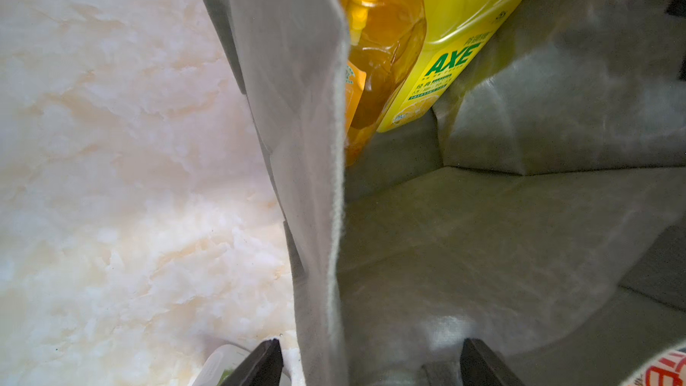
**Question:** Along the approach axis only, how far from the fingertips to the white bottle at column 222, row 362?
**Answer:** It's 0.09 meters.

